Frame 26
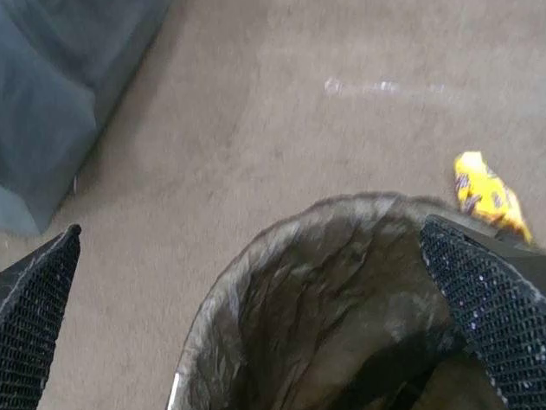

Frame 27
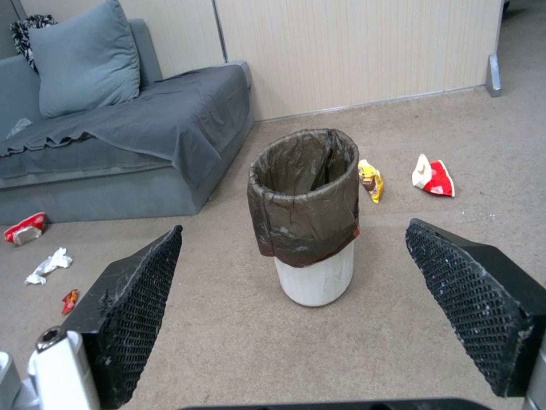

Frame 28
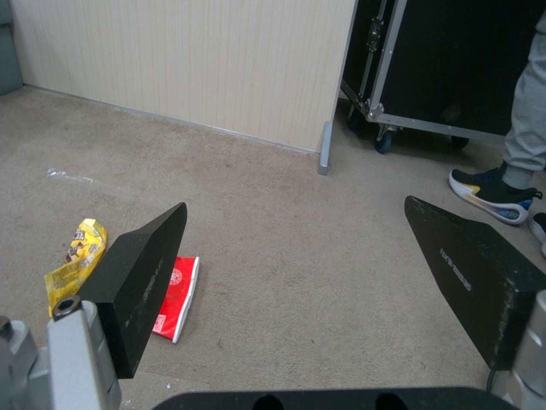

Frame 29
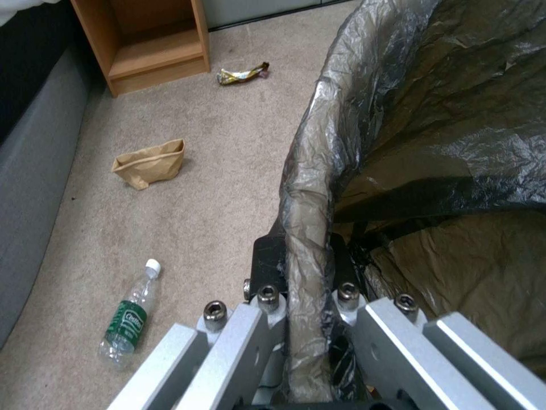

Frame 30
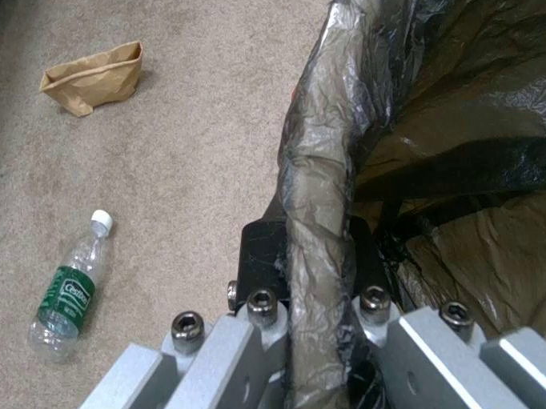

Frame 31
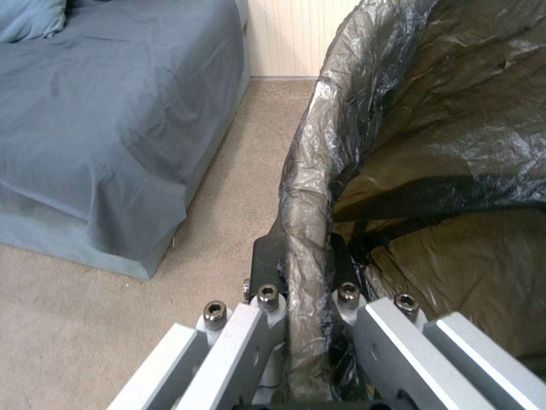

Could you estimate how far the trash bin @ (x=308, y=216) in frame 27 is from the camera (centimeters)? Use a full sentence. The camera is separated from the trash bin @ (x=308, y=216) in frame 27 by 55.2 cm.
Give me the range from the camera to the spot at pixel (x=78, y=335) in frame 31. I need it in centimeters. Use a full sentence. From the look of it, the spot at pixel (x=78, y=335) in frame 31 is 63.1 cm from the camera.
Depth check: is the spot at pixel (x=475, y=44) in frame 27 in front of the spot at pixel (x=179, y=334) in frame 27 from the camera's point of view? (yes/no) no
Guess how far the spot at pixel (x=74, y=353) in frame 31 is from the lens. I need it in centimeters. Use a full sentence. The distance between the camera and the spot at pixel (x=74, y=353) in frame 31 comes out to 61.1 cm.
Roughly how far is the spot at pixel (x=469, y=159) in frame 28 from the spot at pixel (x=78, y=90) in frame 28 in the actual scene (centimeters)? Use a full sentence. Measured point to point, the spot at pixel (x=469, y=159) in frame 28 and the spot at pixel (x=78, y=90) in frame 28 are 183.2 cm apart.
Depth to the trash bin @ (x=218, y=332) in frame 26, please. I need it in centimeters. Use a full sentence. Measured from the camera, the trash bin @ (x=218, y=332) in frame 26 is 26.4 cm away.
